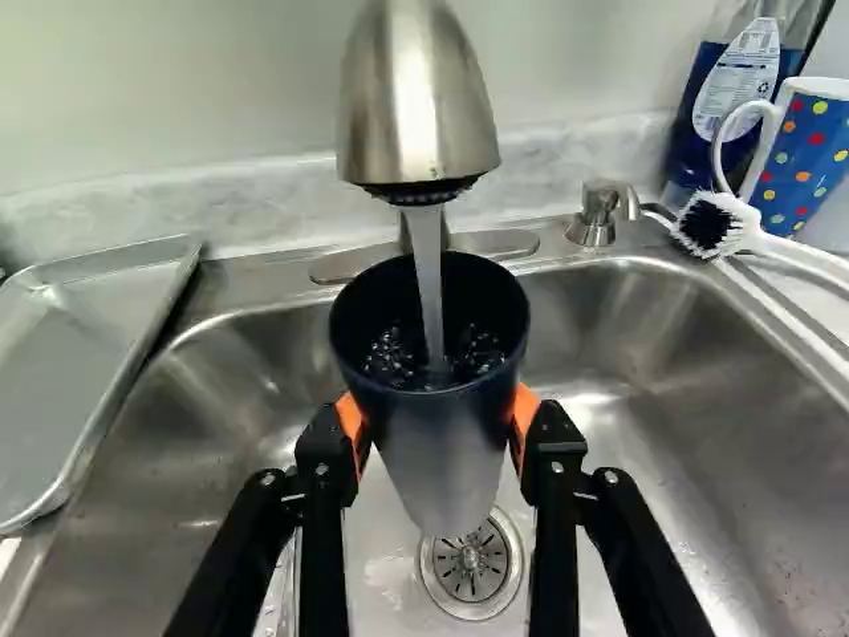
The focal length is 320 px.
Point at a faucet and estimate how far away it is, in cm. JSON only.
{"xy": [590, 228], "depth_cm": 35.2}
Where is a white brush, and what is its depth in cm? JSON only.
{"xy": [718, 224], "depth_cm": 29.7}
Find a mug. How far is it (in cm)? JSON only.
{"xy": [791, 138], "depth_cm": 27.0}
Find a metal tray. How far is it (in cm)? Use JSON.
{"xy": [84, 317], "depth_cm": 34.2}
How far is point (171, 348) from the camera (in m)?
0.288
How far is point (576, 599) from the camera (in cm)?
8.3
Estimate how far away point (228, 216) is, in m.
0.372
